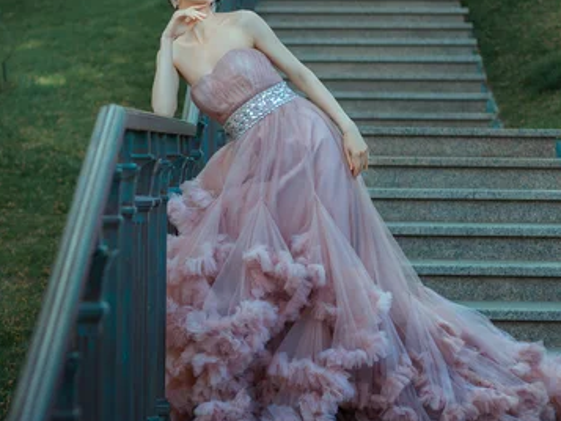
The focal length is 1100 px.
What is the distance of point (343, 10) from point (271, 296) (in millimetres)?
6274

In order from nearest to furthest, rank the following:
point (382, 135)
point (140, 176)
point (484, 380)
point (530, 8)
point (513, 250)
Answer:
point (140, 176)
point (484, 380)
point (513, 250)
point (382, 135)
point (530, 8)

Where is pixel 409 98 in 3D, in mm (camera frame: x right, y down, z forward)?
(1010, -880, 8581)

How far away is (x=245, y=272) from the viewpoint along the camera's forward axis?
13.2ft

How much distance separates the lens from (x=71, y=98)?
9.26 m

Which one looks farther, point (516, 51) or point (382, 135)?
point (516, 51)

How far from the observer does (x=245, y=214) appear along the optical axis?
423 cm

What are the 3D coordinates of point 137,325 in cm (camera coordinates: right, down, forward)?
(-43, 35, 334)

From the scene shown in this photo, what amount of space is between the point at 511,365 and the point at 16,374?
2.33 metres

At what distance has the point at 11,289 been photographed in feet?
20.1

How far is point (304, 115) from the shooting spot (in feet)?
14.6

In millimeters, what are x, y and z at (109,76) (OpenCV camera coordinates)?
(-1523, -1195, 9748)

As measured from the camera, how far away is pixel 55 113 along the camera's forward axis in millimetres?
8880

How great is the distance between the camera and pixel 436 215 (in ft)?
20.3

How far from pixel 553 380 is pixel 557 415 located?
137 millimetres

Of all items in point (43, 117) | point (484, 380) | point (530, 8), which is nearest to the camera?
point (484, 380)

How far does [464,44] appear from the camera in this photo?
9.36m

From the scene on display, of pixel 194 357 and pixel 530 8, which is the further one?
pixel 530 8

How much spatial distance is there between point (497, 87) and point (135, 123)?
675cm

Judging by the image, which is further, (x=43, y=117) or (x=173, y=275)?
(x=43, y=117)

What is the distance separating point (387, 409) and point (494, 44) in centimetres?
675

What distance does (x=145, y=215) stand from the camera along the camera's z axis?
11.2ft

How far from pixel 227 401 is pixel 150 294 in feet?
2.03
